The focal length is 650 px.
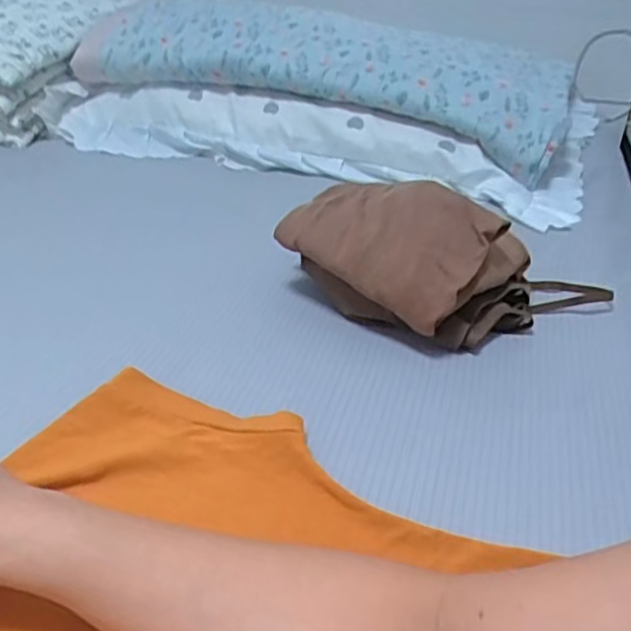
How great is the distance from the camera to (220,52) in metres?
0.859

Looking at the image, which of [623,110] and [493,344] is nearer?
[493,344]

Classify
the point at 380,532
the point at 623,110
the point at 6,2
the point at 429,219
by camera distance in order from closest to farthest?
the point at 380,532 < the point at 429,219 < the point at 6,2 < the point at 623,110

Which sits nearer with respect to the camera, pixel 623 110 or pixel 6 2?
pixel 6 2

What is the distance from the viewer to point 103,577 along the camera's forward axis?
11.40 inches

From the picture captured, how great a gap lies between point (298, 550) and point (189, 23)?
0.802 meters

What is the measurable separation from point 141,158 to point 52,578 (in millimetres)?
725

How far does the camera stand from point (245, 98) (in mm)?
885

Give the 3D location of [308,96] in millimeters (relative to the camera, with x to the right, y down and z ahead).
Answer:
(-9, -289, 856)

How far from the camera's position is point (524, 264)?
592 mm

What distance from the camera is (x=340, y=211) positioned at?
22.36 inches

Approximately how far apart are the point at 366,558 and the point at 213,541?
0.075 meters

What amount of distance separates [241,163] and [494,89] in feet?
1.132

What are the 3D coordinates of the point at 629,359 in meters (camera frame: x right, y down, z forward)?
(0.287, 0.040, 0.600)

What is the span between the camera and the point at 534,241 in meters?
0.742

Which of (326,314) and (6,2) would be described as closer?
(326,314)

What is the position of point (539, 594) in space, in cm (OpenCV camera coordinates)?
(9.1, 11.4, 26.9)

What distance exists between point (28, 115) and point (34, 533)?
2.545ft

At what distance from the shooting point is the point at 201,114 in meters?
0.900

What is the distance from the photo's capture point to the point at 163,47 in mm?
882

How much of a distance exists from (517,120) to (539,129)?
29mm

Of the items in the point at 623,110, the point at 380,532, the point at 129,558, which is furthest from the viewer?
the point at 623,110

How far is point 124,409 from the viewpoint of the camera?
45.0 centimetres
